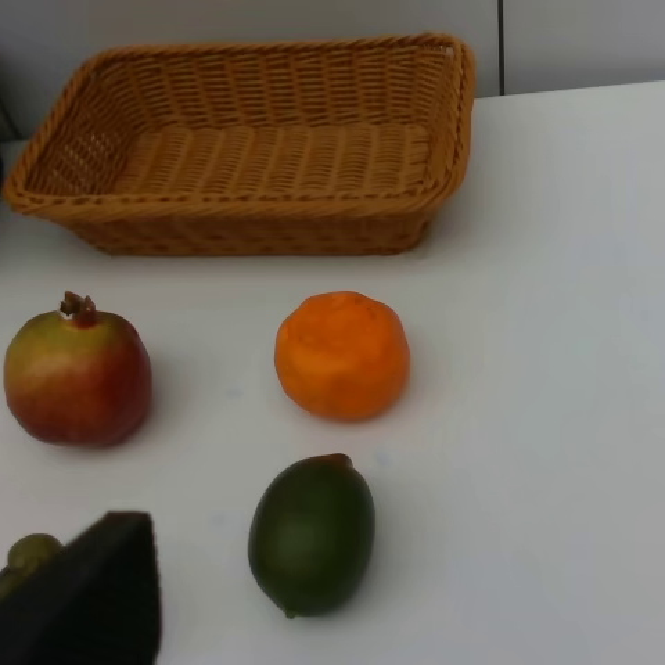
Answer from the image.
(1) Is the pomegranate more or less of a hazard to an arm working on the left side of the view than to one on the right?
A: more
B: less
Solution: A: more
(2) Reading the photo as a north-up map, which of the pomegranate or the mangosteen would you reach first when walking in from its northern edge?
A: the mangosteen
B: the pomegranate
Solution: B: the pomegranate
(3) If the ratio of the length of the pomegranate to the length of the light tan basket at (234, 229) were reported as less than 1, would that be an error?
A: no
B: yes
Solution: A: no
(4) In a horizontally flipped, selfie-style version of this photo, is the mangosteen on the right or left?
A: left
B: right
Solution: B: right
